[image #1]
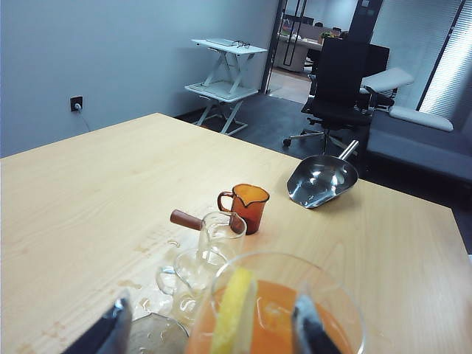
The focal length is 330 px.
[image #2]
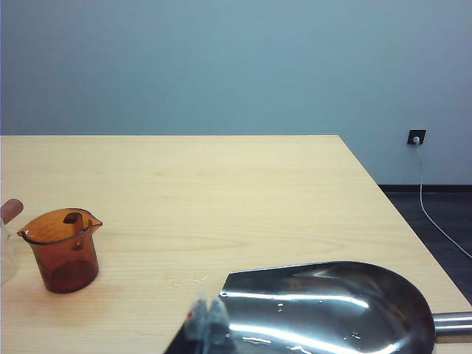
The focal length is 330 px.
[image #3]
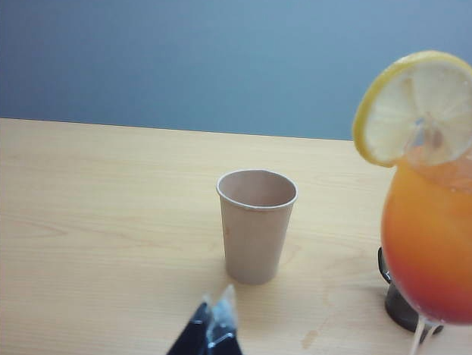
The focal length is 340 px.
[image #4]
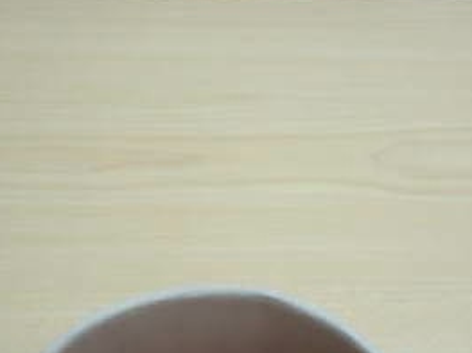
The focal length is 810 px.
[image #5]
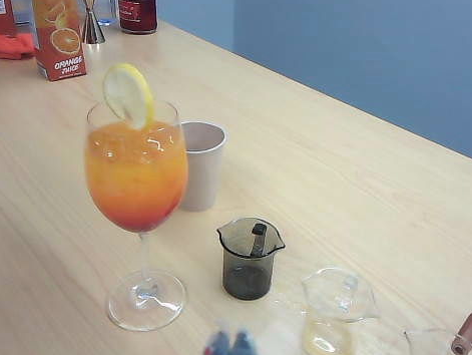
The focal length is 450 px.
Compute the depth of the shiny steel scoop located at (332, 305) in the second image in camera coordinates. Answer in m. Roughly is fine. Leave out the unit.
0.3
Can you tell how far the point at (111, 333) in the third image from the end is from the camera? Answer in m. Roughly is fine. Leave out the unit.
0.3
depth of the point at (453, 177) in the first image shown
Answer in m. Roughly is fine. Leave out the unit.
2.4
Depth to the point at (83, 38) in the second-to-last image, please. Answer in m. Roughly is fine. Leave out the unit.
0.5
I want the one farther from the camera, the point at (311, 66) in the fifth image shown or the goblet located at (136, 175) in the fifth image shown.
point at (311, 66) in the fifth image shown
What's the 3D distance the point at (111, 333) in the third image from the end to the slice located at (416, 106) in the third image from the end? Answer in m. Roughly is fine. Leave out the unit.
0.3
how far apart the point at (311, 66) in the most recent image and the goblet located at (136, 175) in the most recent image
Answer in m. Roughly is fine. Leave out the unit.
2.1
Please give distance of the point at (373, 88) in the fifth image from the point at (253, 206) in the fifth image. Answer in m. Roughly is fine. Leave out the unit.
1.6
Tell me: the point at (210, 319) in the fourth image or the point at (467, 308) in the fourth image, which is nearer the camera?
point at (210, 319) in the fourth image
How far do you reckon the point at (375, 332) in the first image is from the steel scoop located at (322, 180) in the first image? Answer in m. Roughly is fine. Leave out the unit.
0.4
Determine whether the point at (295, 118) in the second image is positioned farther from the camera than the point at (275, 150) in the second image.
yes
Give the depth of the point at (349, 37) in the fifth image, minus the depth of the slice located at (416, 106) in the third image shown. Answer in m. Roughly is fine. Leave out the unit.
1.9
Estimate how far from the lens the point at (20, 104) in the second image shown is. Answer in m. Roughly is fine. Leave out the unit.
1.7
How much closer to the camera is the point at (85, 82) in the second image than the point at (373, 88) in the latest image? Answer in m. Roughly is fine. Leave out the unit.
0.4
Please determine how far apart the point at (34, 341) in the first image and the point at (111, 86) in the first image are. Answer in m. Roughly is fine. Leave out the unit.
2.2
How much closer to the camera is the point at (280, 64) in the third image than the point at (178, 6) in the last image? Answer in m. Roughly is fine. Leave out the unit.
1.8
